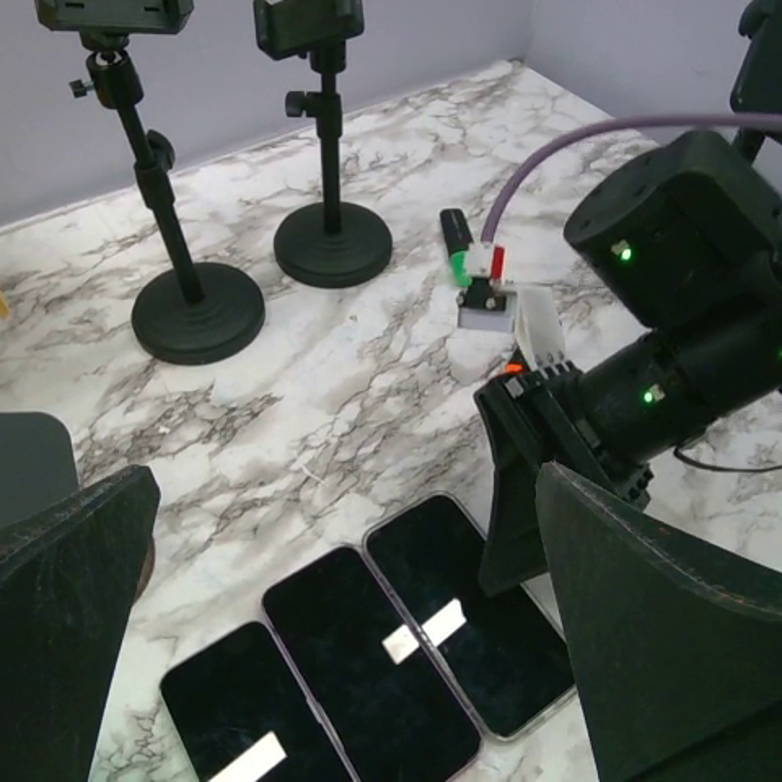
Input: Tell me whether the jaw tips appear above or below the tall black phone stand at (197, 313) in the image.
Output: below
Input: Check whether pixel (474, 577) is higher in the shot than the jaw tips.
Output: no
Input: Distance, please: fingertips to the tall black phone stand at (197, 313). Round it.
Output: about 42 centimetres
